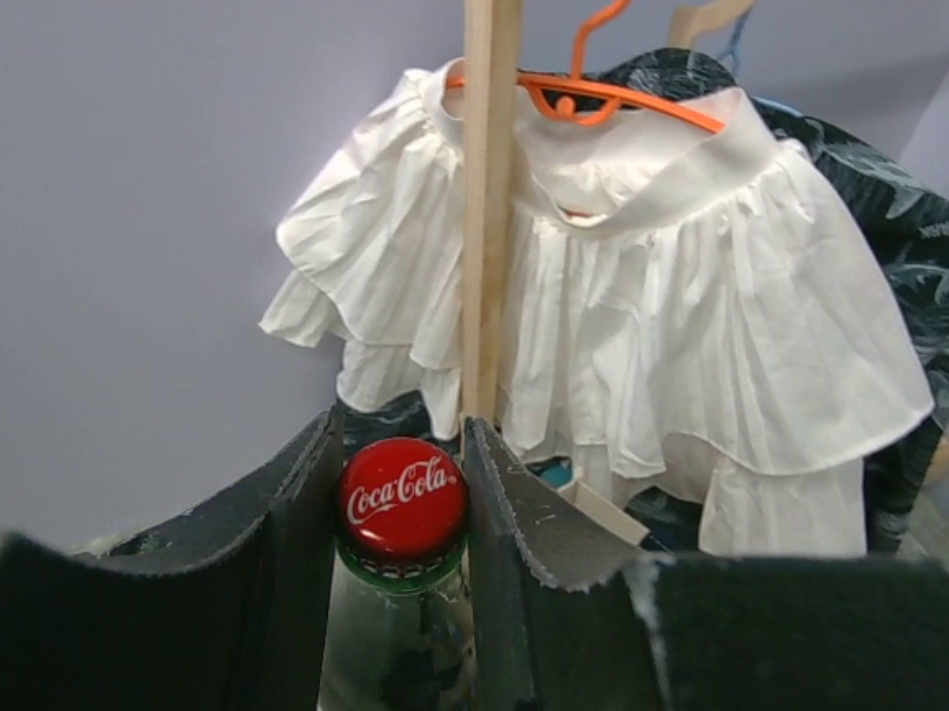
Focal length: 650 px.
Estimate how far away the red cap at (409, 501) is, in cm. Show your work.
Real size ≈ 1.8 cm
Edge pixels: (339, 501), (467, 501)
Apparent size = 467 - 339 = 128 px
Depth = focal length * real size / apparent size = 650 * 1.8 / 128 = 9.1 cm
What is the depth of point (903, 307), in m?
0.40
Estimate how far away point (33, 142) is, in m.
0.46
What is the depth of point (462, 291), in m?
0.52
